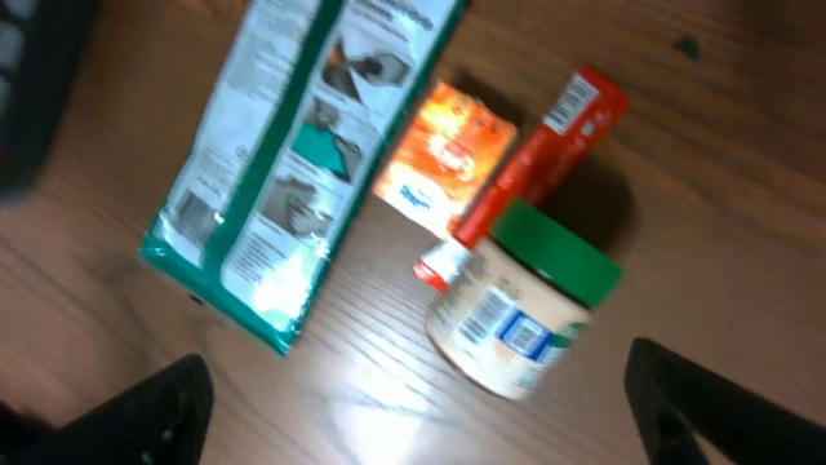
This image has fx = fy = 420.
Operator: Tell me the width of the jar near (509, 318) in the real world.
Options: 0.05m | 0.14m | 0.03m | 0.08m
Robot: 0.08m
Operator: How much jaw opening does the small orange packet near (452, 150) require?
Options: 0.05m | 0.01m | 0.03m
Robot: 0.05m
Operator: What is the maximum extent of the small orange packet near (452, 150)?
Options: 0.13m | 0.07m
Robot: 0.07m
Operator: Compute the depth of the small orange packet near (452, 150) in camera coordinates.
Options: 0.23m | 0.46m | 0.92m
Robot: 0.23m
